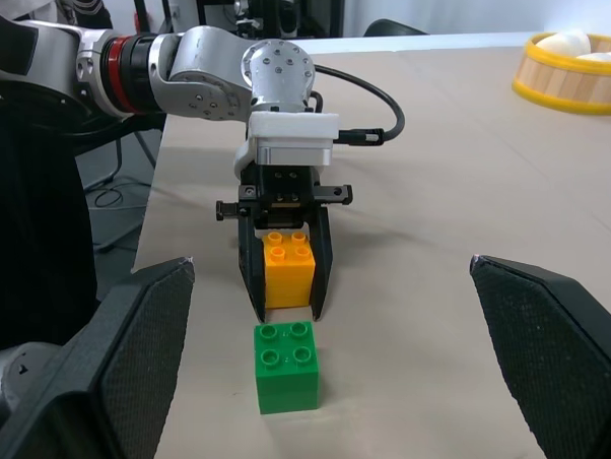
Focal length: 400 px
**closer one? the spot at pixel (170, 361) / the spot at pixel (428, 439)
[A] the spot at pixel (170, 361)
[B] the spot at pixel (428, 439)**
[A]

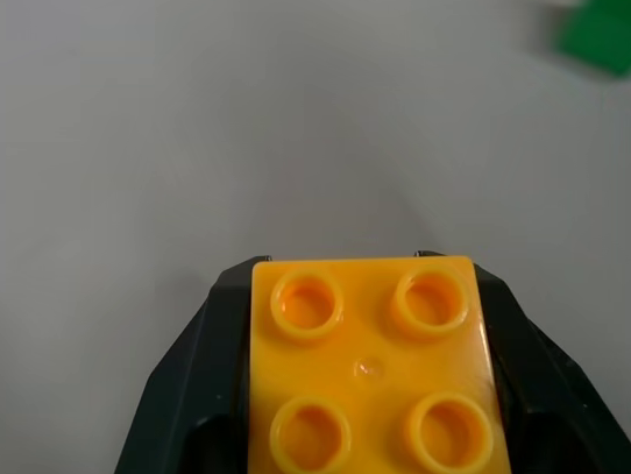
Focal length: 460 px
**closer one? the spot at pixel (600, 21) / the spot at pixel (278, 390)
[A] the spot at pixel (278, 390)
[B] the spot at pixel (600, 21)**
[A]

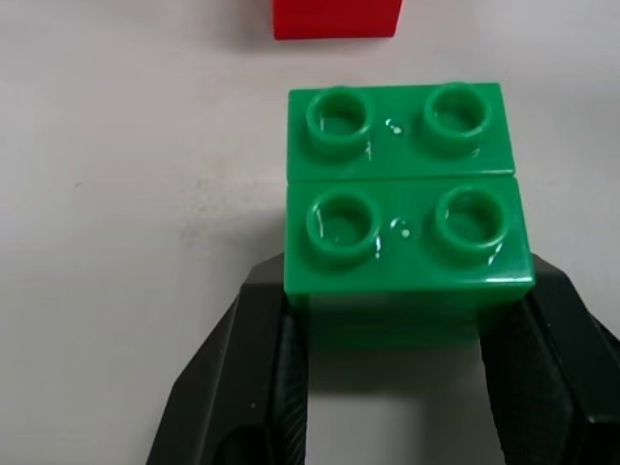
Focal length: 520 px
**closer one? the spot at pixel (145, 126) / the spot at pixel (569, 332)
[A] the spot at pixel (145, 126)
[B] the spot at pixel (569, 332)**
[B]

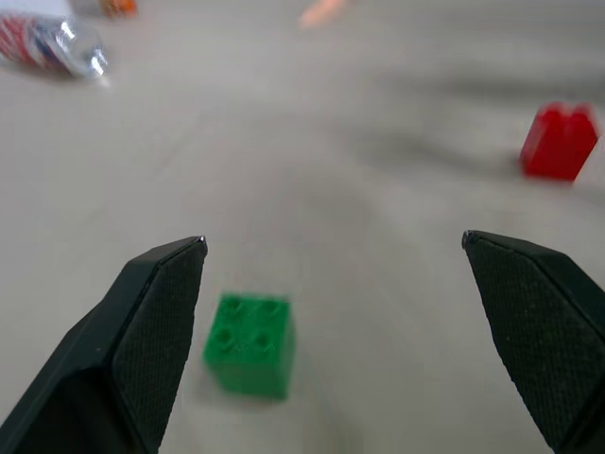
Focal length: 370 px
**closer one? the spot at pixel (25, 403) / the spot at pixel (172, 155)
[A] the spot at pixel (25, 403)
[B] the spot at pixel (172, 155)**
[A]

